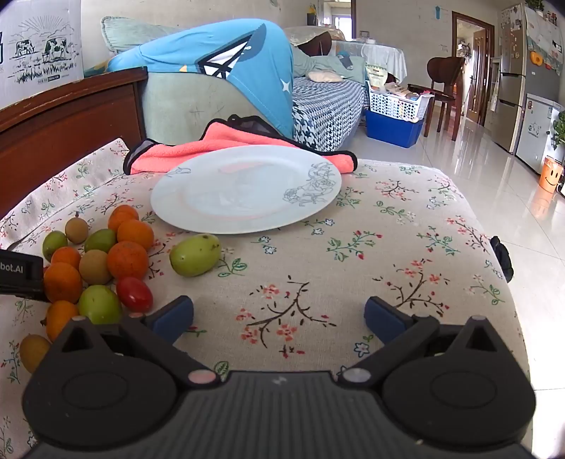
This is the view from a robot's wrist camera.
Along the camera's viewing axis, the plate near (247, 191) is 27 centimeters out.
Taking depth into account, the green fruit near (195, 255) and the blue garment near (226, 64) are 36 centimeters apart.
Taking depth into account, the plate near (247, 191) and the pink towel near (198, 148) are 14 centimeters apart.
